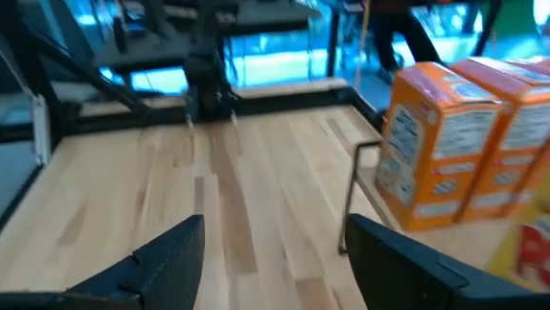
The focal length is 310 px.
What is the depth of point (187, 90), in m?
0.834
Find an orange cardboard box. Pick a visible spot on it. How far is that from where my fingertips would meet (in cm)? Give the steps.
Where the fingertips would meet: pixel (279, 226), depth: about 10.9 cm
Orange cardboard box: pixel (442, 111), depth: about 20.4 cm
Forward = object depth - fingertip depth = 20.4 - 10.9 = 9.5 cm
Right of the fingertips: about 11.7 cm
Down from the fingertips: about -5.9 cm
Straight-line distance = sqrt(forward^2 + right^2 + down^2) = sqrt(9.5^2 + 11.7^2 + (-5.9)^2) = 16.2 cm
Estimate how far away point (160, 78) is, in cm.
106.8
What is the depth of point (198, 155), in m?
0.653
